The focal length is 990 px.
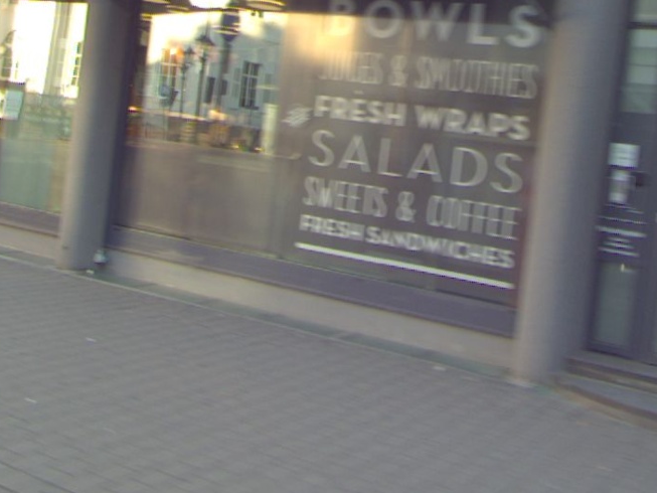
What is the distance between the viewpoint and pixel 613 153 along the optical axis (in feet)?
23.2

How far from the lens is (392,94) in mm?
7817

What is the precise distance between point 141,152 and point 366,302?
2677mm

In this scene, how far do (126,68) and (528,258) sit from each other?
164 inches

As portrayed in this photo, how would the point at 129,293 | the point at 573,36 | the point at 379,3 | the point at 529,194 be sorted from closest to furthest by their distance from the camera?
1. the point at 573,36
2. the point at 529,194
3. the point at 379,3
4. the point at 129,293

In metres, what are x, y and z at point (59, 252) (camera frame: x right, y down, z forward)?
(-2.58, 0.04, 9.59)

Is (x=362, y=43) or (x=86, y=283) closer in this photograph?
(x=362, y=43)

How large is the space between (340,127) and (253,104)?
48.5m

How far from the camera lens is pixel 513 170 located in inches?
289

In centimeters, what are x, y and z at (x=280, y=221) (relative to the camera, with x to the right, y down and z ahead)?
(-41, -20, 838)

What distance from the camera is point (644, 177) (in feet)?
22.9

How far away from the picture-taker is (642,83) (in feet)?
23.0

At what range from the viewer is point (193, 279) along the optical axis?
881 cm

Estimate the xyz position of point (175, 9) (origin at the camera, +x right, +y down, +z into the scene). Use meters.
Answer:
(-1.68, -2.50, 10.69)

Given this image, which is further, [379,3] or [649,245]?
[379,3]

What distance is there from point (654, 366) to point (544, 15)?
2.48 meters

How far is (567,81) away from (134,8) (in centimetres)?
428

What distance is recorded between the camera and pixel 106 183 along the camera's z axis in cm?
917

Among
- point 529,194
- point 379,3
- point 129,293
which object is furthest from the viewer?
point 129,293

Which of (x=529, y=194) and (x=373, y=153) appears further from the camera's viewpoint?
(x=373, y=153)

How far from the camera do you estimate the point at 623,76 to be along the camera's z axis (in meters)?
7.01

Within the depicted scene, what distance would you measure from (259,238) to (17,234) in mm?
2902

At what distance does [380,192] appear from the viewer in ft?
25.9
